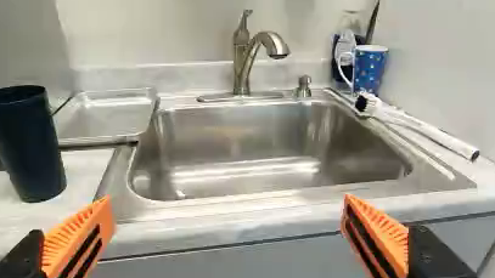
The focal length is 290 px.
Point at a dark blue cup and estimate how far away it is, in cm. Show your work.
Location: (22, 145)
Endpoints: (7, 86), (36, 201)
Apparent span = √((36 - 7)² + (201 - 86)²) = 119 px
Real span ≈ 18.3 cm
Distance from the camera = focal length × real span / apparent span = 290 × 18.3 / 119 = 44.6 cm
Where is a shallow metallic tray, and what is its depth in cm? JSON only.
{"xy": [106, 118], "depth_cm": 73.9}
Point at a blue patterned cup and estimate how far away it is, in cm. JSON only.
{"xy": [371, 67], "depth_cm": 81.3}
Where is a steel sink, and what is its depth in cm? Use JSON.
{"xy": [269, 153], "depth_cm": 88.6}
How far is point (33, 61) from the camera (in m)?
0.611
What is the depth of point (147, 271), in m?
0.426
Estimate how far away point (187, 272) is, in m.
0.438
